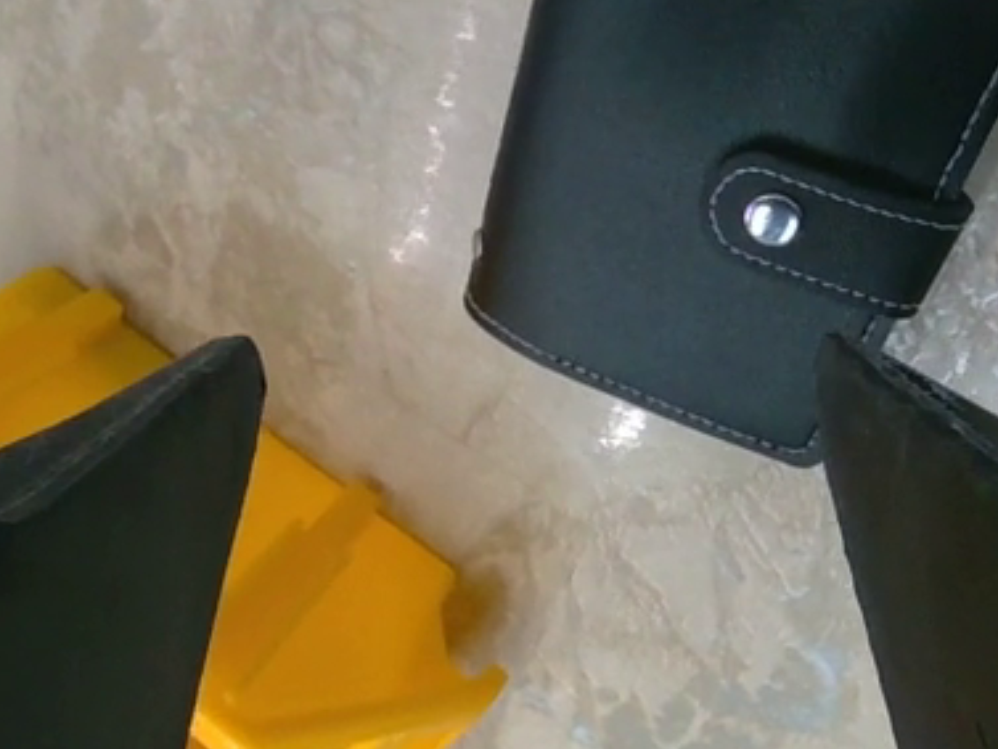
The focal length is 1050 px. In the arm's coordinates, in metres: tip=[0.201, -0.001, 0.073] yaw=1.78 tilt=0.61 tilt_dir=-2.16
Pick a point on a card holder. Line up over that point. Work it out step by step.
Card holder: at (779, 41)
Spot straight below the gripper: (650, 240)
Error right in the picture ≈ 0.019 m
Error up in the picture ≈ 0.039 m
Picture right, in the arm's axes = (cos(yaw), sin(yaw)) = (cos(1.78), sin(1.78)) = (-0.208, 0.978)
Picture up, in the arm's axes = (-sin(yaw), cos(yaw)) = (-0.978, -0.208)
Move = error right · picture right + error up · picture up = 0.019 · (-0.208, 0.978) + 0.039 · (-0.978, -0.208) = (-0.042, 0.010) m
Goal = tip + move = (0.201, -0.001) + (-0.042, 0.010) = (0.159, 0.009) m
Distance to move = √((-0.042)² + 0.010²) = 0.043 m
Lined up before moving (within 0.02 m)? 0.043 ≥ 0.02, so no
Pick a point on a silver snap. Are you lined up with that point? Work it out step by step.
Silver snap: at (774, 218)
Spot straight below the gripper: (650, 240)
Error right in the picture ≈ 0.022 m
Error up in the picture ≈ 0.011 m
Picture right, in the arm's axes = (cos(yaw), sin(yaw)) = (cos(1.78), sin(1.78)) = (-0.208, 0.978)
Picture up, in the arm's axes = (-sin(yaw), cos(yaw)) = (-0.978, -0.208)
Move = error right · picture right + error up · picture up = 0.022 · (-0.208, 0.978) + 0.011 · (-0.978, -0.208) = (-0.015, 0.019) m
Goal = tip + move = (0.201, -0.001) + (-0.015, 0.019) = (0.186, 0.018) m
Distance to move = √((-0.015)² + 0.019²) = 0.024 m
Lined up (within 0.02 m)? 0.024 ≥ 0.02, so no
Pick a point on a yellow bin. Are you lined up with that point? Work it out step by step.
Yellow bin: at (332, 689)
Spot straight below the gripper: (650, 240)
Error right in the picture ≈ -0.058 m
Error up in the picture ≈ -0.108 m
Picture right, in the arm's axes = (cos(yaw), sin(yaw)) = (cos(1.78), sin(1.78)) = (-0.208, 0.978)
Picture up, in the arm's axes = (-sin(yaw), cos(yaw)) = (-0.978, -0.208)
Move = error right · picture right + error up · picture up = -0.058 · (-0.208, 0.978) + (-0.108) · (-0.978, -0.208) = (0.118, -0.034) m
Goal = tip + move = (0.201, -0.001) + (0.118, -0.034) = (0.319, -0.035) m
Distance to move = √(0.118² + (-0.034)²) = 0.123 m
Lined up (within 0.02 m)? 0.123 ≥ 0.02, so no
